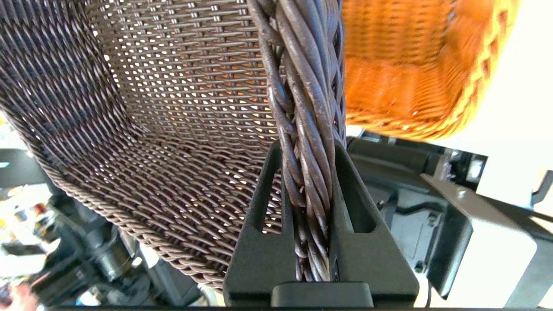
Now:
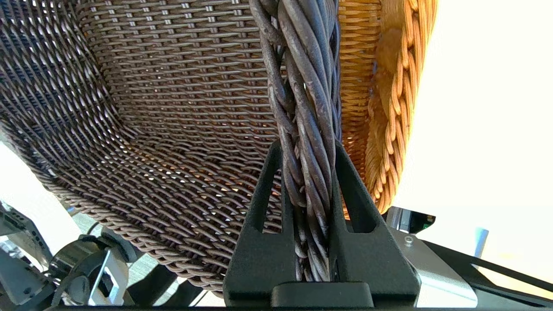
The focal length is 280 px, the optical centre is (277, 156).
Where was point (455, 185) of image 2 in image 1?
[518, 128]
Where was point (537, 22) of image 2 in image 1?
out of view
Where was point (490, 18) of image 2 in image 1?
out of view
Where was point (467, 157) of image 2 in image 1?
[536, 97]
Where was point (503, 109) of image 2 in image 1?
out of view
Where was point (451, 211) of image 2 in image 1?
[510, 156]
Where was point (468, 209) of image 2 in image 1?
[530, 153]
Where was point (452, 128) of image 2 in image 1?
[522, 66]
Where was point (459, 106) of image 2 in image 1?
[534, 42]
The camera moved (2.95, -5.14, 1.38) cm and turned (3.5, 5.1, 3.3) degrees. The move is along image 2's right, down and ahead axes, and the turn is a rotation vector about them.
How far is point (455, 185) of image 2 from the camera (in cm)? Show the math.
Same point in image 1: (518, 128)
Lens distortion: small
With the camera's turn undone = (518, 128) rotated by (-3.5, -5.1, -3.3) degrees = (475, 134)
Shift in y = 134 - 185 = -51 px
Pixels from centre = 134 - 156 = -22 px
Depth = (focal length * move down - pixels from centre * move ahead) / shift = (280 * (-5.14) - (-22) * 1.38) / (-51) = (-1439.2 - (-30.36)) / (-51) = -1408.84 / (-51) = 27.6 cm
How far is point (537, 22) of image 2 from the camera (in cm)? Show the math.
Same point in image 1: out of view, so can't triangulate
Estimated depth ≈ 21.6 cm
